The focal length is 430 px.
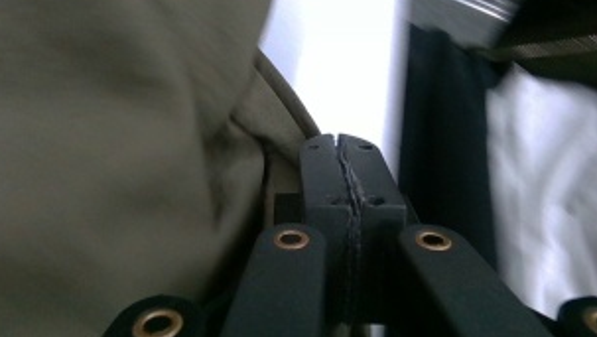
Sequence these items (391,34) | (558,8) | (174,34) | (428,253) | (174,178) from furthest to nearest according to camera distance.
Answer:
(558,8) → (391,34) → (174,34) → (174,178) → (428,253)

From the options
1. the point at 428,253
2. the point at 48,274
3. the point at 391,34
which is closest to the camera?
the point at 428,253

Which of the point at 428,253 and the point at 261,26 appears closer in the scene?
the point at 428,253

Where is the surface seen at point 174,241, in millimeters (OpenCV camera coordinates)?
(-30, 18, 105)

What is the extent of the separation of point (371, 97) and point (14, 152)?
116 millimetres

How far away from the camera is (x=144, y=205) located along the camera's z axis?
0.10 metres

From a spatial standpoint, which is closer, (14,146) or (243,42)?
(14,146)

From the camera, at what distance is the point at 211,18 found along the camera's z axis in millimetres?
149

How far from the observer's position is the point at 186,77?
0.445 feet

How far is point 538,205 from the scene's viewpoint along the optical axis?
0.21 m

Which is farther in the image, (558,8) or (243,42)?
(558,8)

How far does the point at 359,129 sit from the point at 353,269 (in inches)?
3.15

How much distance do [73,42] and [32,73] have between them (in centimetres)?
1.5

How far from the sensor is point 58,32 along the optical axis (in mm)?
121

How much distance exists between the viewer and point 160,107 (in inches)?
4.87

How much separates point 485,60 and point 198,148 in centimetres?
24.4

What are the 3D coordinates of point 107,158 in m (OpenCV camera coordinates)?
(-0.047, -0.003, 0.105)

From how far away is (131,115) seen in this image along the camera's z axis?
0.12 m

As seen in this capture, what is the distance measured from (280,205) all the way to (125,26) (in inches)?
2.89

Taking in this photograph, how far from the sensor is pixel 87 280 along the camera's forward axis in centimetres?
9.3

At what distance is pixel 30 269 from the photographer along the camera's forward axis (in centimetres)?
9.0

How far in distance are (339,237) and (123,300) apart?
0.05 metres

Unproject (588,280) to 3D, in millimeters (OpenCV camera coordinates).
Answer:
(122, 47, 181)
